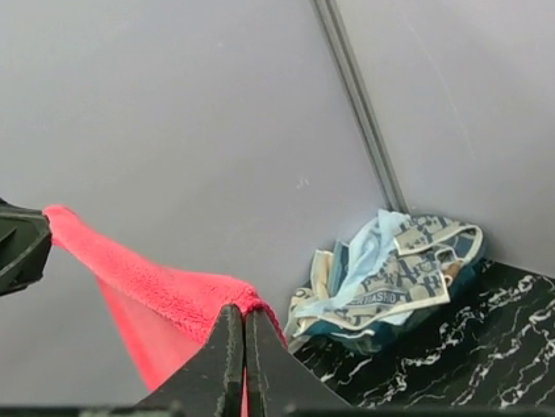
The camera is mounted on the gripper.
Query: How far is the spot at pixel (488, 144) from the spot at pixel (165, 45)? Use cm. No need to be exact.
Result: 55 cm.
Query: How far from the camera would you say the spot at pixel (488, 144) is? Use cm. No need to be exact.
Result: 88 cm.
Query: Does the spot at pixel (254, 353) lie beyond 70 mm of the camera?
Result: Yes.
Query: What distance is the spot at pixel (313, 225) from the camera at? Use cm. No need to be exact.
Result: 107 cm.
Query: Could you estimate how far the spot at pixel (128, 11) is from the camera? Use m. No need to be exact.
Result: 0.81 m.
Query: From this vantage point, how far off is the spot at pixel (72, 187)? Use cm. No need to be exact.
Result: 81 cm.
